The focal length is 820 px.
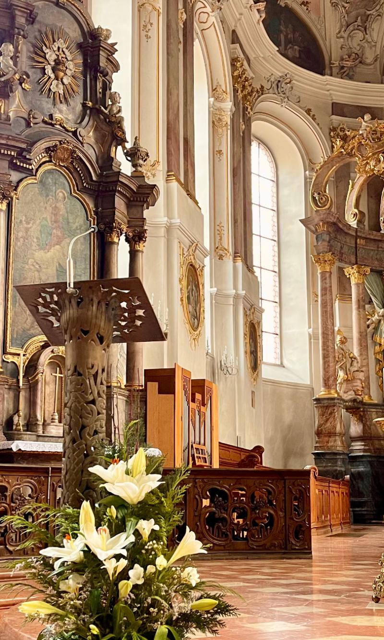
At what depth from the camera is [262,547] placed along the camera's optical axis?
28.6 feet

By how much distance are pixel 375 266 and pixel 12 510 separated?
1493 centimetres

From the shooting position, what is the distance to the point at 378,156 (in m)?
19.6

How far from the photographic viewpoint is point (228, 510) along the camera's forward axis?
8.76m

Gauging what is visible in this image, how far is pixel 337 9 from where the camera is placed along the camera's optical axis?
2352 cm

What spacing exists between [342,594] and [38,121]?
7.02 m

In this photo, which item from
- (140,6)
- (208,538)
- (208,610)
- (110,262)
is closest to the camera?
(208,610)

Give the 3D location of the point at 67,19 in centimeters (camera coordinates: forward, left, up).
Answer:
(1091, 165, 398)

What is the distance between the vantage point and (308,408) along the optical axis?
2147 cm

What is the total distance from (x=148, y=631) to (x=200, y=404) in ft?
32.9

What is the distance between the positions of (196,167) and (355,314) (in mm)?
5497

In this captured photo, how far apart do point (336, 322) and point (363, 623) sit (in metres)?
17.9

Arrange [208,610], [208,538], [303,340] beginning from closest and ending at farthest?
1. [208,610]
2. [208,538]
3. [303,340]

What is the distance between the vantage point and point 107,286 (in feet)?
12.9

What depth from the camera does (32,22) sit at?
10312mm

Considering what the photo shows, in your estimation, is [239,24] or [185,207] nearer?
[185,207]

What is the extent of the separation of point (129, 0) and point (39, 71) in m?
4.64

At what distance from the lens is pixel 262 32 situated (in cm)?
2061

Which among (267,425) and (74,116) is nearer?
(74,116)

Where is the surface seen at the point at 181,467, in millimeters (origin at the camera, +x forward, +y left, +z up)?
(2549, 33, -457)

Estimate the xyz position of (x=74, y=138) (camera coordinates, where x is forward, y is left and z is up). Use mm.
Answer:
(10484, 1493, 2309)

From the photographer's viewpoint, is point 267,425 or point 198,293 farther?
point 267,425

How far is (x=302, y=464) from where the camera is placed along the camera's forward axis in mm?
21062
